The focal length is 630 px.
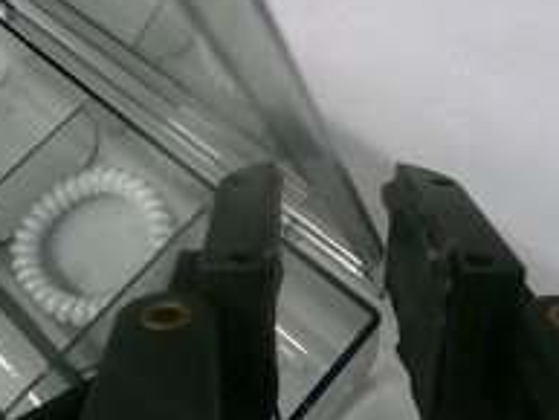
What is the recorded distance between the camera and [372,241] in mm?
194

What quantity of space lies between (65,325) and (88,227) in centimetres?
3.4

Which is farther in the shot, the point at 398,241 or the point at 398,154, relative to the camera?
the point at 398,154

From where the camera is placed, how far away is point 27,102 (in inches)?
9.34

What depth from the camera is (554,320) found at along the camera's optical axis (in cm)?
7.4

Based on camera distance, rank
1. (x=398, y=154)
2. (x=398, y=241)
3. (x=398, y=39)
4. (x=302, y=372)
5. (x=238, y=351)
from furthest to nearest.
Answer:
(x=398, y=39) > (x=398, y=154) > (x=302, y=372) > (x=398, y=241) > (x=238, y=351)

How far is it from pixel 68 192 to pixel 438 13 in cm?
14.7

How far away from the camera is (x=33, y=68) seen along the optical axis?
0.234 meters

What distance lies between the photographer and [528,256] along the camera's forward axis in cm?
18.7

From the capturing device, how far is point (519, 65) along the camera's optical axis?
0.216 meters

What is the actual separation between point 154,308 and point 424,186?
0.161ft

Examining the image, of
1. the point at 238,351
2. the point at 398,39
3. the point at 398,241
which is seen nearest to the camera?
the point at 238,351

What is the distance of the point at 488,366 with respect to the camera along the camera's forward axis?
8.1cm

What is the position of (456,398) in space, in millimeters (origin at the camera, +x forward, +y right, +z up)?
(83, 23, -25)

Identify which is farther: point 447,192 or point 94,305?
point 94,305

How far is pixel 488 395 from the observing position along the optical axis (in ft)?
0.271

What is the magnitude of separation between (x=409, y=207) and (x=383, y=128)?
0.117 meters

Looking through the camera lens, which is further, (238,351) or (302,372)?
(302,372)

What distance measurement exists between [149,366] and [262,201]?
0.036 meters

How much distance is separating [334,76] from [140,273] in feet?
0.320

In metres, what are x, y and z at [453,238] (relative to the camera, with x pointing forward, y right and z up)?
(0.085, 0.023, -0.004)

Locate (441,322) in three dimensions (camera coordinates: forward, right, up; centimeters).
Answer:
(8.1, 2.1, -1.4)

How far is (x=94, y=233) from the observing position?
20.8 centimetres
